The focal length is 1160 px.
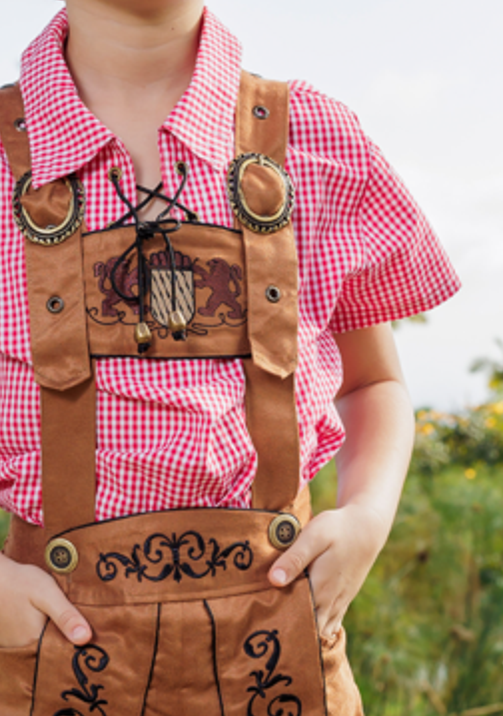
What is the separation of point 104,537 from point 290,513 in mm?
218

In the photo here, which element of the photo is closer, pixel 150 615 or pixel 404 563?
pixel 150 615

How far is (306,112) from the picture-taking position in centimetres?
153

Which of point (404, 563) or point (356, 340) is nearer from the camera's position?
point (356, 340)

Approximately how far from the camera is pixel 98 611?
4.28ft

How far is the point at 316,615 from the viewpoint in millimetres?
1372

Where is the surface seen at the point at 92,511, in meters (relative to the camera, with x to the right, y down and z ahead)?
(-0.18, 0.17, 1.31)

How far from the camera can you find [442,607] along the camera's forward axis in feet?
15.3

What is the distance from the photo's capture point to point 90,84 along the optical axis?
1.49 metres

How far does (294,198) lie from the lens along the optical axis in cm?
147

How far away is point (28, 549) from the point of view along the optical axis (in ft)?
4.55

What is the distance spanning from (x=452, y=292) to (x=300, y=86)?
1.17ft

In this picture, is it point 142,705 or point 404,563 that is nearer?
point 142,705

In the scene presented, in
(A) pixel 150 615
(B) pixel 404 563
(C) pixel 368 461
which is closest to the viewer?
(A) pixel 150 615

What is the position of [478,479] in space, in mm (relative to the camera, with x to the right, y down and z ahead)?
(1096, 584, 5813)

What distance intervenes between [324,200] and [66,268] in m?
0.37

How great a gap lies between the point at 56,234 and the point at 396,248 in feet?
1.61

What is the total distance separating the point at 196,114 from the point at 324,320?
0.31 meters

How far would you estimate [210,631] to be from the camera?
1310 millimetres

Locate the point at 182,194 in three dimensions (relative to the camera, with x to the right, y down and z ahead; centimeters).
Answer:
(-8, -20, 139)

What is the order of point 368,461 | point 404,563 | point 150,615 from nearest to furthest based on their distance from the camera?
point 150,615
point 368,461
point 404,563

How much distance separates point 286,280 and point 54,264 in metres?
0.28

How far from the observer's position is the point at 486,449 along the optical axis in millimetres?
7756
